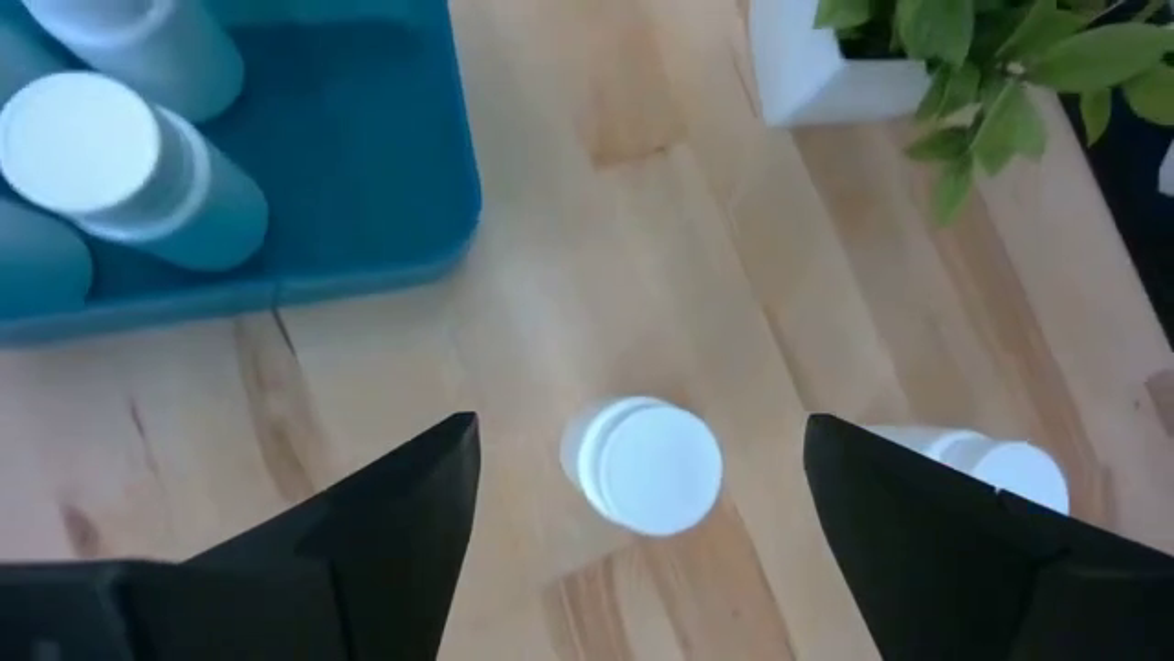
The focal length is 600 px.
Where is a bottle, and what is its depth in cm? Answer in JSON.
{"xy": [107, 162], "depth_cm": 14.5}
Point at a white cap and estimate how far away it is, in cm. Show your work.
Location: (646, 470)
Endpoints: (586, 438), (718, 496)
Apparent span = sqrt((718 - 586)^2 + (496 - 438)^2) = 144 px
Physical span ≈ 4.1 cm
Distance = focal length * physical span / apparent span = 600 * 4.1 / 144 = 17.1 cm
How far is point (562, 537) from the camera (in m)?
0.228
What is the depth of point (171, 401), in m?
0.208
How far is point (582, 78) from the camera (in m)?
0.246
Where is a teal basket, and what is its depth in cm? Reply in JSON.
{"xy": [343, 127], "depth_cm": 22.8}
